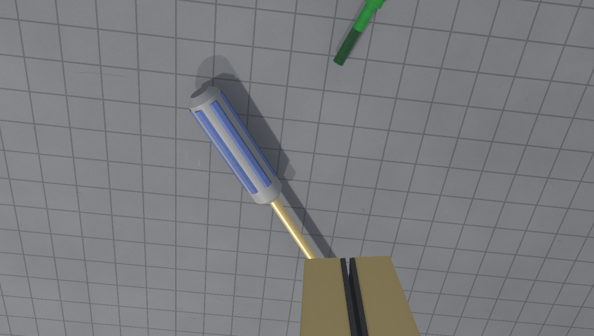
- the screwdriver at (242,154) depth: 248 millimeters
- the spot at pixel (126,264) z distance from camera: 303 millimeters
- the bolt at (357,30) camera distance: 227 millimeters
